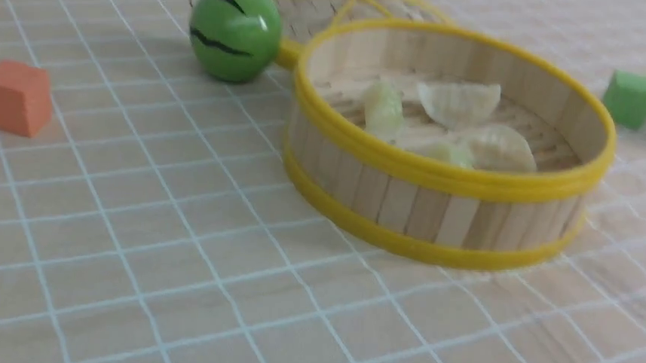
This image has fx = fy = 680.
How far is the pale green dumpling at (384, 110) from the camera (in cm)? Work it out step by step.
Actual size ≈ 2.5 cm
Edge pixels: (365, 113), (401, 109)
Apparent size = √((401 - 365)² + (113 - 109)²) = 36 px
Distance from the camera = focal length · actual size / apparent size = 680 · 2.5 / 36 = 47.2 cm
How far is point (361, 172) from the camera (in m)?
0.42
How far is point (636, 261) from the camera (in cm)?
46.3
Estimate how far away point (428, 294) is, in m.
0.41
